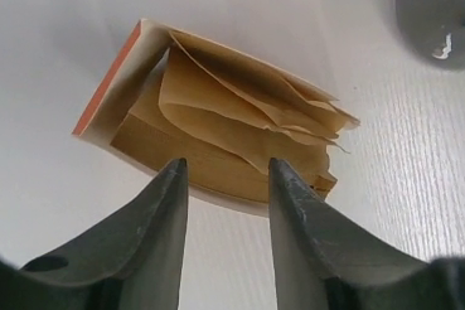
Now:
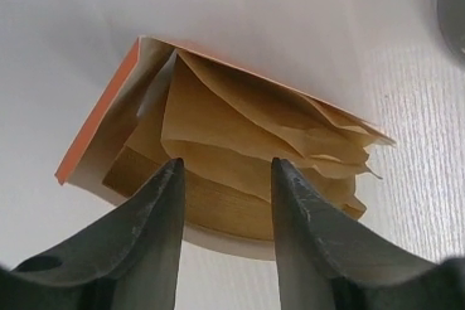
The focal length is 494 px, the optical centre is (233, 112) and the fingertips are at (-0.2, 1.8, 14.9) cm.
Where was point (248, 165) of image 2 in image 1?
[229, 129]
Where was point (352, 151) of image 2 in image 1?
[323, 130]
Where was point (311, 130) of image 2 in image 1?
[287, 111]
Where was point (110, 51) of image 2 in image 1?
[108, 50]
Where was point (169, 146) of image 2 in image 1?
[165, 110]
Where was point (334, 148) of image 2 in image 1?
[307, 124]
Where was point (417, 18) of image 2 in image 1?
[379, 19]
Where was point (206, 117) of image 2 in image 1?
[196, 90]
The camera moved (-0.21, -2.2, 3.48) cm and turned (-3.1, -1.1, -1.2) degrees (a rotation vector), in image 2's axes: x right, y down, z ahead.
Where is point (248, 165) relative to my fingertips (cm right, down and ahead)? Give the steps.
Same point in image 1: (229, 129)
Lens distortion: small
Corrected for the turn = (229, 129) rotated by (3.1, 1.1, 1.2) degrees = (238, 102)
Parallax in y = 102 - 165 = -63 px
Pixels from centre = 102 - 112 = -10 px
Depth = (focal length * move down - pixels from centre * move ahead) / parallax = (494 * (-2.2) - (-10) * 3.48) / (-63) = (-1086.8 - (-34.8)) / (-63) = -1052 / (-63) = 16.7 cm
Right of the camera = (x - centre x) * depth / focal length = (248 - 233) * 16.7 / 494 = 0.5 cm
Down from the camera = (y - centre y) * depth / focal length = (165 - 112) * 16.7 / 494 = 1.8 cm
From the fingertips = (right, down, depth) - fingertips = (0.5, 1.8, 16.7) - (-0.2, 1.8, 14.9) = (0.7, 0.0, 1.8) cm
Would the fingertips close on that exact spot? maybe
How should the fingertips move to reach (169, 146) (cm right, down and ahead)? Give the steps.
Same point in image 1: (165, 110)
Lens distortion: small
Corrected for the turn = (165, 110) rotated by (3.1, 1.1, 1.2) degrees = (175, 82)
Parallax in y = 82 - 146 = -64 px
Pixels from centre = 82 - 112 = -30 px
Depth = (focal length * move down - pixels from centre * move ahead) / parallax = (494 * (-2.2) - (-30) * 3.48) / (-64) = (-1086.8 - (-104.4)) / (-64) = -982.4 / (-64) = 15.3 cm
Right of the camera = (x - centre x) * depth / focal length = (169 - 233) * 15.3 / 494 = -2.0 cm
Down from the camera = (y - centre y) * depth / focal length = (146 - 112) * 15.3 / 494 = 1.1 cm
From the fingertips = (right, down, depth) - fingertips = (-2.0, 1.1, 15.3) - (-0.2, 1.8, 14.9) = (-1.8, -0.7, 0.4) cm
Would the fingertips close on that exact spot? maybe
